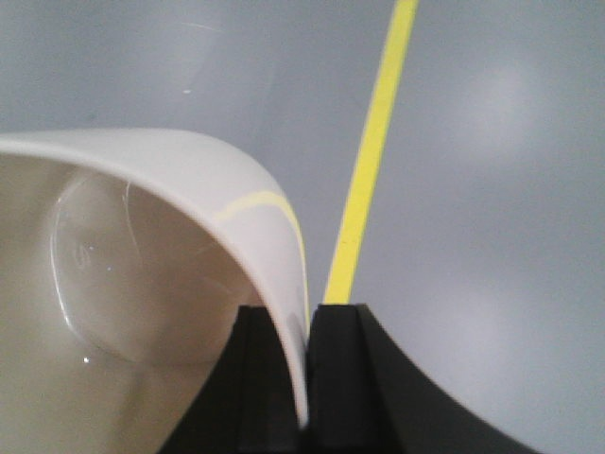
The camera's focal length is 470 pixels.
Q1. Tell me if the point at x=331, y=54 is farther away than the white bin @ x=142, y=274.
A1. Yep

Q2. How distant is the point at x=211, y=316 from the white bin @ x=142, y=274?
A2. Approx. 3.5 centimeters

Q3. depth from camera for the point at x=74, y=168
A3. Approx. 16.0 centimeters

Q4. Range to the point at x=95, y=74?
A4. Approx. 146.6 centimeters

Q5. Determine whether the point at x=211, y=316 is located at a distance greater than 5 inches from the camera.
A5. Yep

